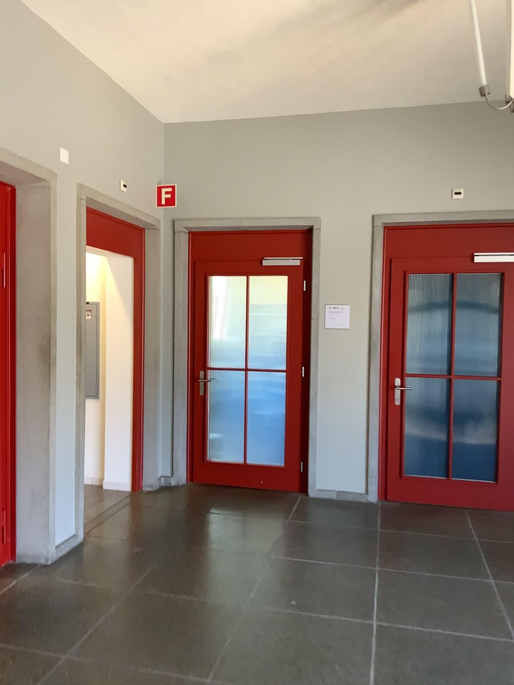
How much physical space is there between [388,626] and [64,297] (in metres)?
2.74

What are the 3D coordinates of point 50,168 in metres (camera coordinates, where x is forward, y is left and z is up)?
(3.52, 1.27, 1.03)

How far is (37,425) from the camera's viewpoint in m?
3.65

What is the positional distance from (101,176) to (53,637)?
2991 millimetres

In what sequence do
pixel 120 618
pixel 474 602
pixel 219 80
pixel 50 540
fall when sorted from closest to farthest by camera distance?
pixel 120 618 → pixel 474 602 → pixel 50 540 → pixel 219 80

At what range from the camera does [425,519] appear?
4496 millimetres

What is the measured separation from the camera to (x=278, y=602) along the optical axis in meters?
3.14

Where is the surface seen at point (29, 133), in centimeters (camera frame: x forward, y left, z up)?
(332, 132, 118)

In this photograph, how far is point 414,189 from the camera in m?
4.86

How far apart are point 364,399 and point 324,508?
990mm

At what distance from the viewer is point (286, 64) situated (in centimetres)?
390

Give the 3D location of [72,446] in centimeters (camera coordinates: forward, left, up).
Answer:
(384, 124, -76)

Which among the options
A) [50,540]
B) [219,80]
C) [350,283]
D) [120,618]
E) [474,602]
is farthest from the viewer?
[350,283]

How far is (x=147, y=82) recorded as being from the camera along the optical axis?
4297mm

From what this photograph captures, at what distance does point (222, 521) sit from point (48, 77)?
3301 mm

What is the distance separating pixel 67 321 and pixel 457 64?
3.15 meters

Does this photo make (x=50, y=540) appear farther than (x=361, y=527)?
No

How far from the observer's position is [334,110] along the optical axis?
489 cm

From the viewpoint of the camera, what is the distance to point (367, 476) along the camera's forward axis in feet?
16.2

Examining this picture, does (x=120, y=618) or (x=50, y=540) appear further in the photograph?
(x=50, y=540)

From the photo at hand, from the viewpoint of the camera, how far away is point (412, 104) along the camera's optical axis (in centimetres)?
469

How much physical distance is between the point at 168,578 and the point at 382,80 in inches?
145

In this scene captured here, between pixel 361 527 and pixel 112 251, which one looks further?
pixel 112 251
